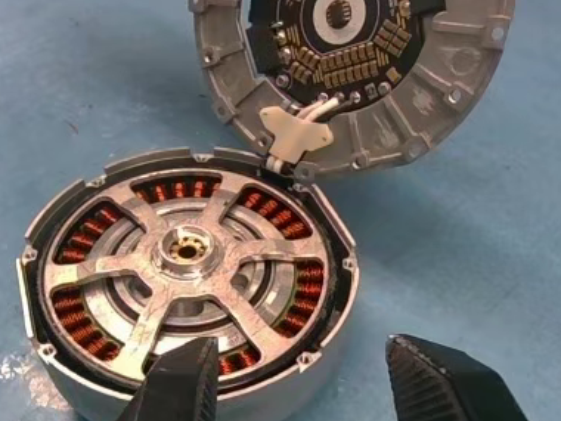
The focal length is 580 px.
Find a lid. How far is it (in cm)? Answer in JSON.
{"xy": [347, 49], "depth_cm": 17.3}
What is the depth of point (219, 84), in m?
0.191
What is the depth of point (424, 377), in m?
0.084
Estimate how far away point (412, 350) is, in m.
0.090
